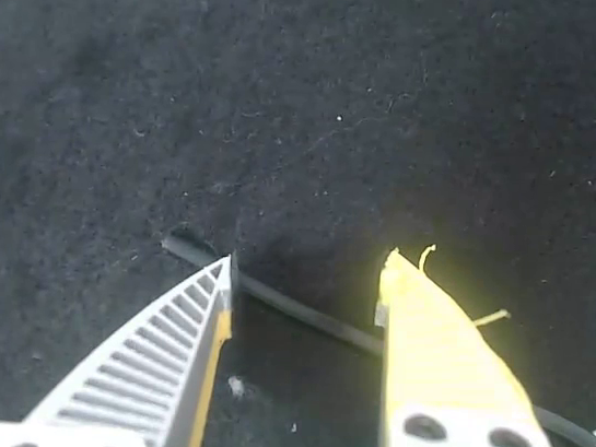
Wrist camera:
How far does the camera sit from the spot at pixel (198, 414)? Roughly 9.0 cm.
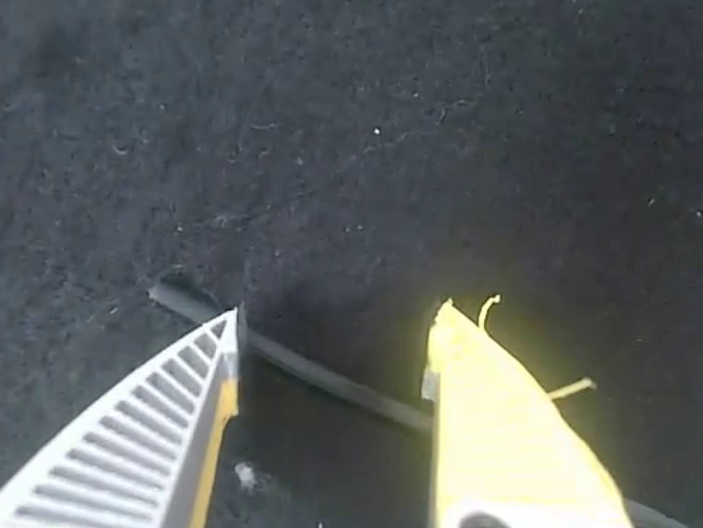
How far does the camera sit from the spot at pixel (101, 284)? Roughly 12.6 cm.
